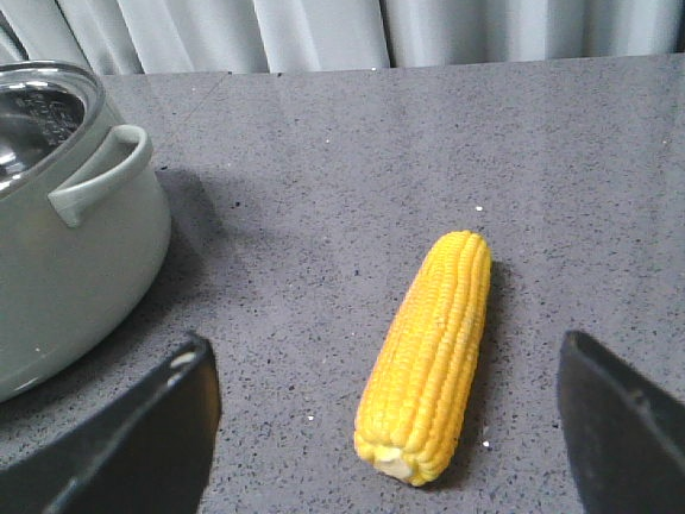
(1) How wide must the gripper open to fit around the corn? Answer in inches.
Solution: 1.9
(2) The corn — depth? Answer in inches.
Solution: 11.4
